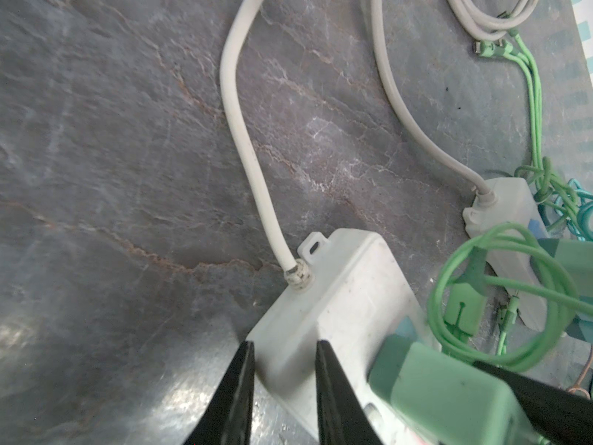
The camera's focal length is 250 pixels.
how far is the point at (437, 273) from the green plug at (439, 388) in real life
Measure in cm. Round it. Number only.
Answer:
12
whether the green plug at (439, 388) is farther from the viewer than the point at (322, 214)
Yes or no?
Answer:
no
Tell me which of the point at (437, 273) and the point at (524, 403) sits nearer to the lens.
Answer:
point at (524, 403)
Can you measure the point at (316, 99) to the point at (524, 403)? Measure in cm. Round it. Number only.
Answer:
14
